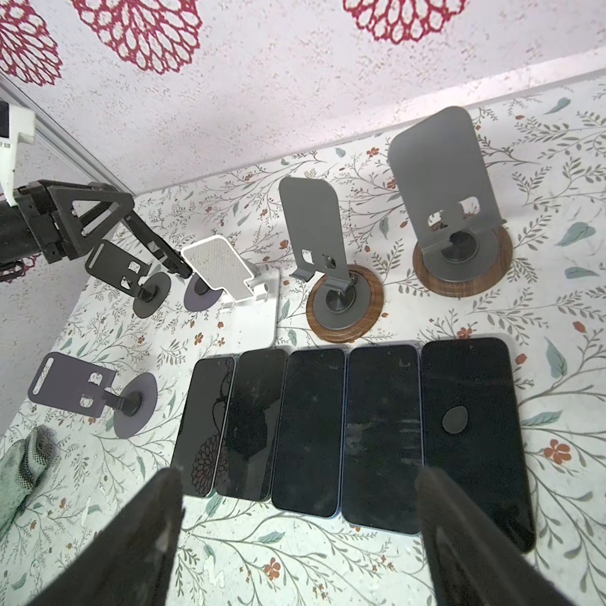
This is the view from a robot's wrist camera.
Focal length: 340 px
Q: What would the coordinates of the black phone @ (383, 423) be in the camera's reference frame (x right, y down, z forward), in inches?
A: (2.9, 4.3, 12.0)
